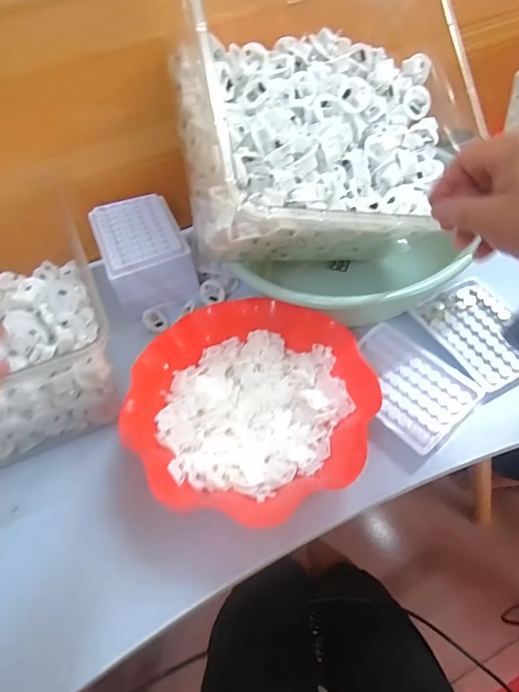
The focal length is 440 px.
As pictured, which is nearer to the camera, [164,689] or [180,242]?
[180,242]

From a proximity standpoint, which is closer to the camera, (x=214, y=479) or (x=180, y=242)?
(x=214, y=479)

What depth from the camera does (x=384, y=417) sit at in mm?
419

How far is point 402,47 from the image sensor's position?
0.514 m

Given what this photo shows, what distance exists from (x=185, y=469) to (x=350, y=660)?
1.283ft

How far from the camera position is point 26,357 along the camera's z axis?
391mm

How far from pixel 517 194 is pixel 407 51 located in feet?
1.176

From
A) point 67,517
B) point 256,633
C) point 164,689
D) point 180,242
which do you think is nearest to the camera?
point 67,517

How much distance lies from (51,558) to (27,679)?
85 millimetres

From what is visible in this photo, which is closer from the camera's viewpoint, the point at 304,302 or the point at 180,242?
the point at 304,302

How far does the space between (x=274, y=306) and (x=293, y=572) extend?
422mm

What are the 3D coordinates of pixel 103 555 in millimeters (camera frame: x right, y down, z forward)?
(-145, 194, 403)

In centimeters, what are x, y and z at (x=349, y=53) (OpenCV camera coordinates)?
(10.4, -33.7, 50.4)

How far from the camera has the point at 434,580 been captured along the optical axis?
1040 mm

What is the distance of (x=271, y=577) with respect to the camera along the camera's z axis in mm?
640

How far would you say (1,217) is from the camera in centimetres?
66.1

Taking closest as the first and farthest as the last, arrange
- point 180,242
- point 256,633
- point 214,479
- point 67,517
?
point 214,479, point 67,517, point 180,242, point 256,633

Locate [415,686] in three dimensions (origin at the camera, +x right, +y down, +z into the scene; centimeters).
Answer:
(18.8, 41.2, 52.3)

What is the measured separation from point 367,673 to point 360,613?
0.068 meters

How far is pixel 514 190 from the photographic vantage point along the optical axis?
260 millimetres

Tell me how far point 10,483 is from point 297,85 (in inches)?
19.56

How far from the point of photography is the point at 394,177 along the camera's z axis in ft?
1.505

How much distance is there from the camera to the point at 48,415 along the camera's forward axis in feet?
1.300
